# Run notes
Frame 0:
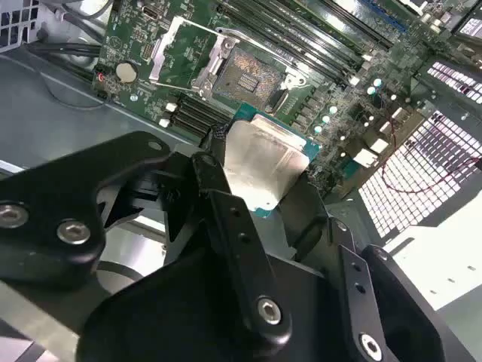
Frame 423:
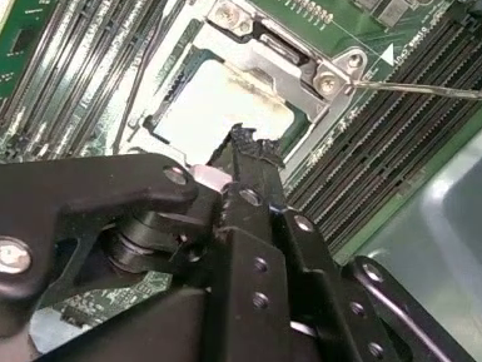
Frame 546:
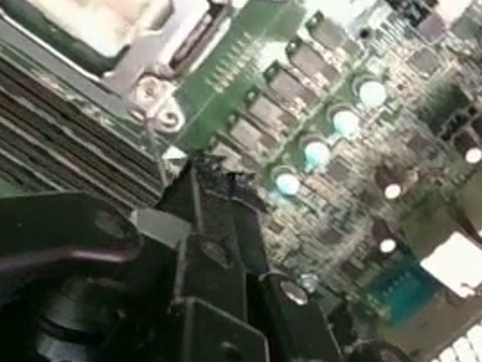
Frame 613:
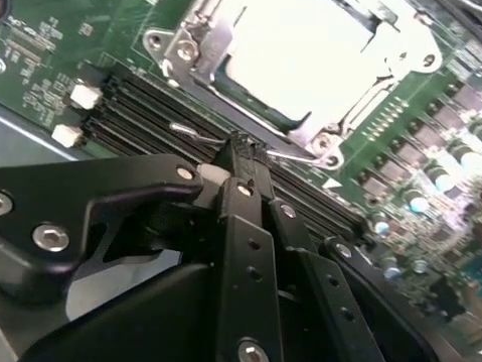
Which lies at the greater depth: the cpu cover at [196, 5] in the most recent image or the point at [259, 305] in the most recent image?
The cpu cover at [196, 5] in the most recent image
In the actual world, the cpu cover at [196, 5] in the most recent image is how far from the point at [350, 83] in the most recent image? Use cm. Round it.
About 7cm
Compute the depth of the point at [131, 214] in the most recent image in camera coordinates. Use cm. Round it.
About 10cm
